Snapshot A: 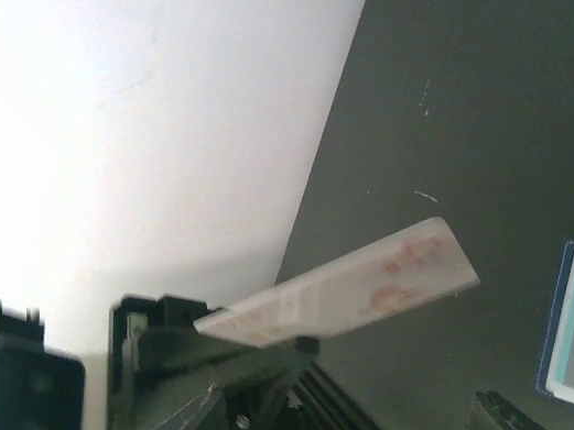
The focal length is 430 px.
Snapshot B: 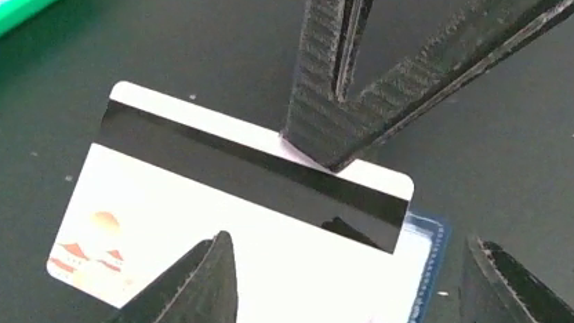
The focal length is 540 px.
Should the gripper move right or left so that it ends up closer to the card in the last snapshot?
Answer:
left
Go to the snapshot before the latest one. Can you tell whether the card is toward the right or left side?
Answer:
right
